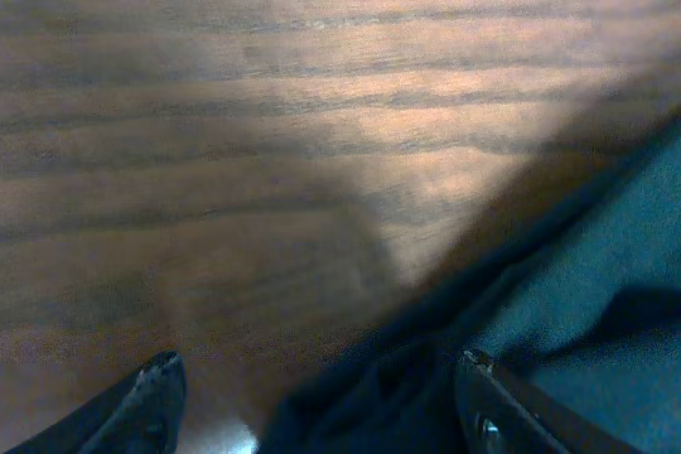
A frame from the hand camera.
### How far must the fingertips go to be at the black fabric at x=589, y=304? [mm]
92

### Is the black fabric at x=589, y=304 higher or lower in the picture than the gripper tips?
higher

